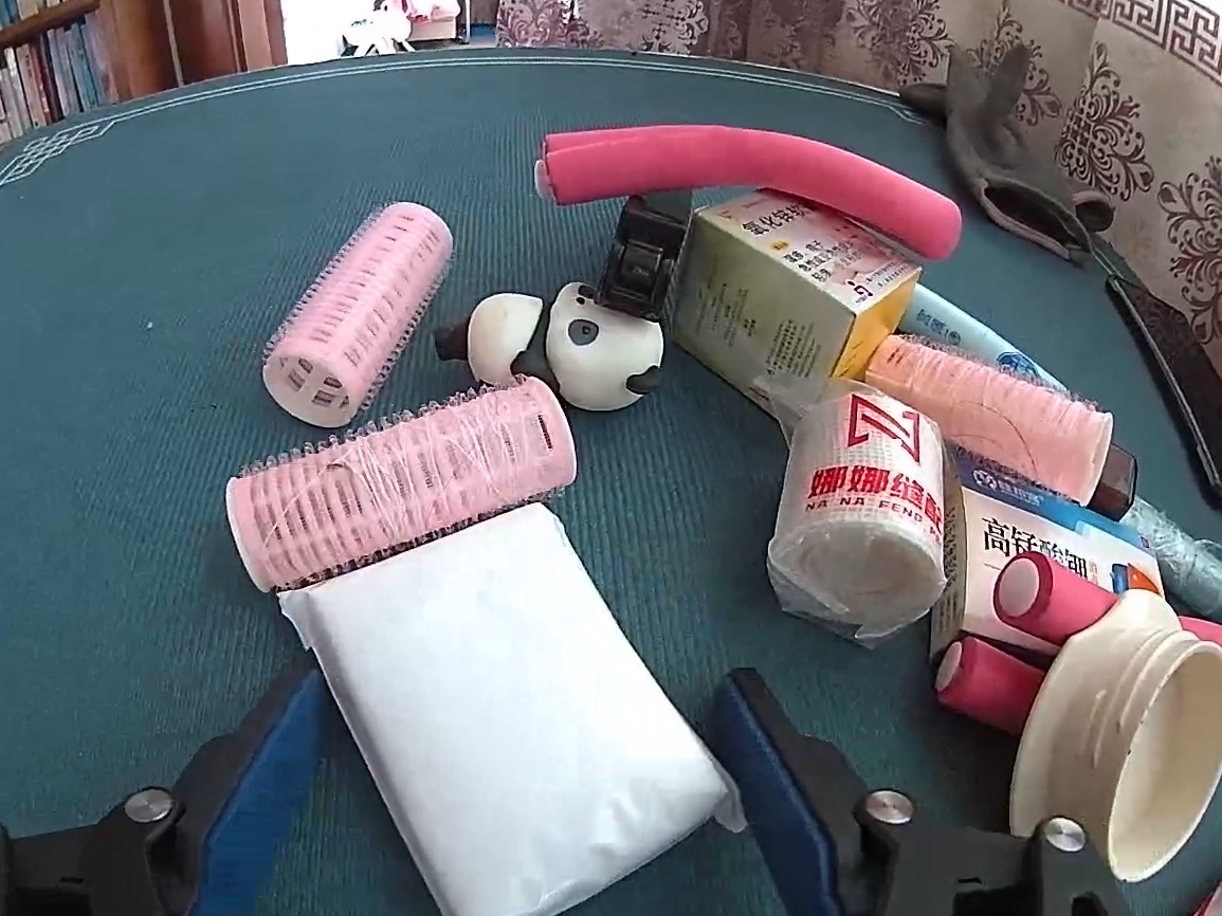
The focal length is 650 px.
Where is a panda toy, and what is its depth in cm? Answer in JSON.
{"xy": [601, 359], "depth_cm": 14.8}
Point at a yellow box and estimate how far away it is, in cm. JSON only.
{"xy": [788, 287], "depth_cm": 14.0}
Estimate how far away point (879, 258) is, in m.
0.14
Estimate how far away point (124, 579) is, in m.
0.14
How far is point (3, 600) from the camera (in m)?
0.13
